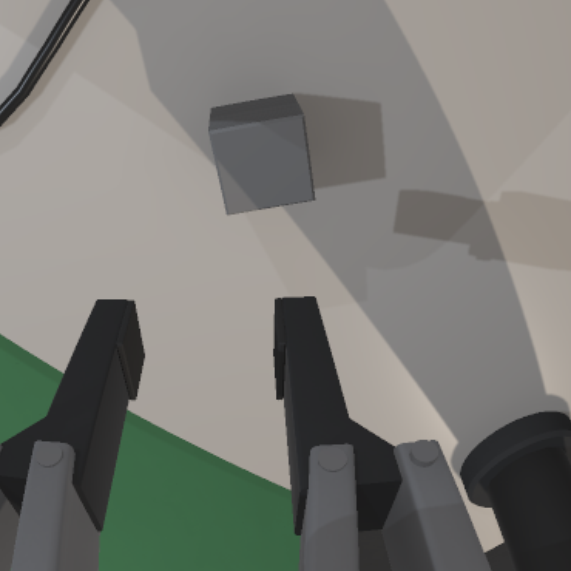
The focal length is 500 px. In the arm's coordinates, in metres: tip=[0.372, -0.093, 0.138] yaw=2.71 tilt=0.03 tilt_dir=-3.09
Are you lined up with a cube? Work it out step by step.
Cube: at (261, 153)
Where the gripper would land: (213, 181)
Error right in the image ~ 0.016 m
Error up in the image ~ 0.022 m
Image right, in the arm's axes = (cos(yaw), sin(yaw)) = (cos(2.71), sin(2.71)) = (-0.908, 0.418)
Image up, in the arm's axes = (-sin(yaw), cos(yaw)) = (-0.418, -0.908)
Move = error right * image right + error up * image up = 0.016 * (-0.908, 0.418) + 0.022 * (-0.418, -0.908) = (-0.024, -0.013) m
Goal = tip + move = (0.372, -0.093) + (-0.024, -0.013) = (0.348, -0.106) m
Distance to move = sqrt((-0.024)**2 + (-0.013)**2) = 0.027 m
Lined up (within 0.02 m)? 0.027 >= 0.02, so no
